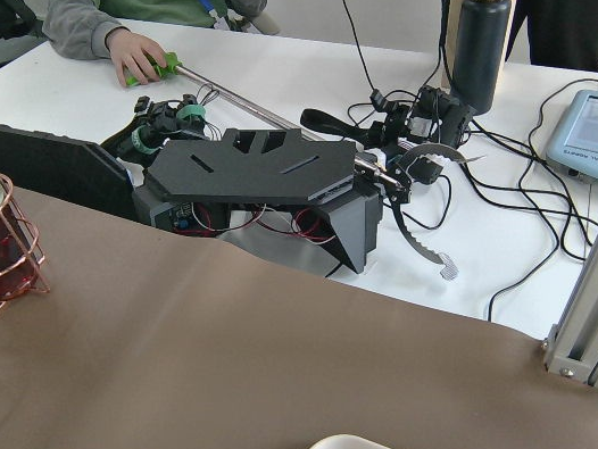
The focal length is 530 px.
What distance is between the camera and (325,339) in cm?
46.3

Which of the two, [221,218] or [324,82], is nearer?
[221,218]

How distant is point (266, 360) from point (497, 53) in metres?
0.623

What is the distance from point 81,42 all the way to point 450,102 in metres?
0.834

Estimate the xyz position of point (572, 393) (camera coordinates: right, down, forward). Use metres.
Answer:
(0.209, 0.130, 0.408)

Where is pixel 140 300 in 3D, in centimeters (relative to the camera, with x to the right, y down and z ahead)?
(-15.5, 7.4, 51.1)

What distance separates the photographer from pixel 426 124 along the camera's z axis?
0.745m

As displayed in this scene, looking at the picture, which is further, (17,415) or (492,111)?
(492,111)

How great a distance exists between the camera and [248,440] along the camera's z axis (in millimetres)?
403

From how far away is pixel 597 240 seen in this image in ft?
1.131

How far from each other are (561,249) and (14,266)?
0.616 meters

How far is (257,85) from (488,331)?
70.7cm

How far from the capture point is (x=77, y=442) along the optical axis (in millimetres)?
411

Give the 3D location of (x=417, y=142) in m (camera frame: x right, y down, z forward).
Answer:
(0.170, -0.118, 0.756)

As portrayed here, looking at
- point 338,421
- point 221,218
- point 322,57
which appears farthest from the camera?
point 322,57

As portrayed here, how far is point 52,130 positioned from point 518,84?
0.843m

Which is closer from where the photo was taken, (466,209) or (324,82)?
(466,209)

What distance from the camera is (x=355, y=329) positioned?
0.468 meters

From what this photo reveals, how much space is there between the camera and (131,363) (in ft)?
1.510

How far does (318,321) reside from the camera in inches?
18.79

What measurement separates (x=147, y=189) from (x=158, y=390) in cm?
25.5

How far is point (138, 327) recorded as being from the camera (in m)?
0.487

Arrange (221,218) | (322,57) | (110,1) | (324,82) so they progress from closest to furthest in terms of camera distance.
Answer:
1. (221,218)
2. (324,82)
3. (322,57)
4. (110,1)
